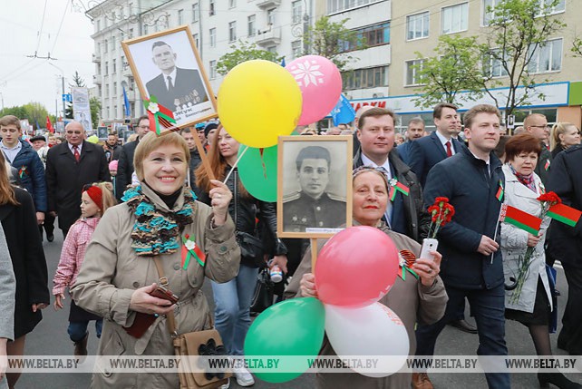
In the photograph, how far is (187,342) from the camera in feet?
7.11

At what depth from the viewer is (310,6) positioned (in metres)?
30.2

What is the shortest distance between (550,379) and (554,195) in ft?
4.83

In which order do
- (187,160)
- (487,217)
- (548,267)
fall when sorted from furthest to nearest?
(548,267) → (487,217) → (187,160)

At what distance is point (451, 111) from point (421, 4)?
81.0ft

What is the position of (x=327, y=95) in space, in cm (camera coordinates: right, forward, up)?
(23, 286, 61)

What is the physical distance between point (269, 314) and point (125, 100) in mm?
24132

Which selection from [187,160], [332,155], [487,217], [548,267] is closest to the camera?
[332,155]

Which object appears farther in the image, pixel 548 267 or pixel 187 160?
pixel 548 267

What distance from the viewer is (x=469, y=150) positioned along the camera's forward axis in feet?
11.7

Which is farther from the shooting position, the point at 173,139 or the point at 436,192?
the point at 436,192

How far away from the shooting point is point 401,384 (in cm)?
238

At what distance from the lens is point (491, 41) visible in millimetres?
24281

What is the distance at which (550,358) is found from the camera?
3.81m

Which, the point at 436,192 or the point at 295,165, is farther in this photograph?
the point at 436,192

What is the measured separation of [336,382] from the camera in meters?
2.34

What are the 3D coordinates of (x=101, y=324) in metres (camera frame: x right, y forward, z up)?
(-1.83, 4.46, -1.25)

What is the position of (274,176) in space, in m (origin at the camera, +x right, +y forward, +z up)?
(-0.09, 2.59, 0.10)

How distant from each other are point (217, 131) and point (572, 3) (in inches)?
953

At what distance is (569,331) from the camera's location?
4.26 m

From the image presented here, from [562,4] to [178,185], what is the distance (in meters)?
25.5

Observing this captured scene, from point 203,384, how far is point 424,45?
2870cm

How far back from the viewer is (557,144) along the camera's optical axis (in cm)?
642
